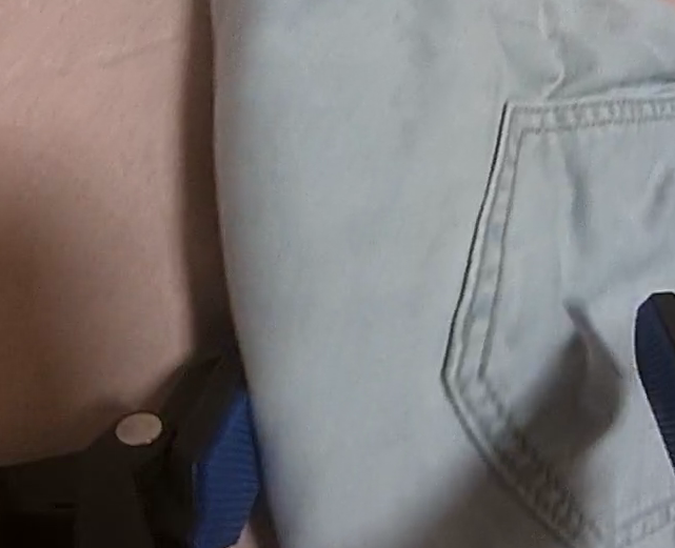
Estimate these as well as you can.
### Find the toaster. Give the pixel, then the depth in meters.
Toaster not visible.

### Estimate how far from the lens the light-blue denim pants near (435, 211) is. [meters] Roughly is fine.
0.11

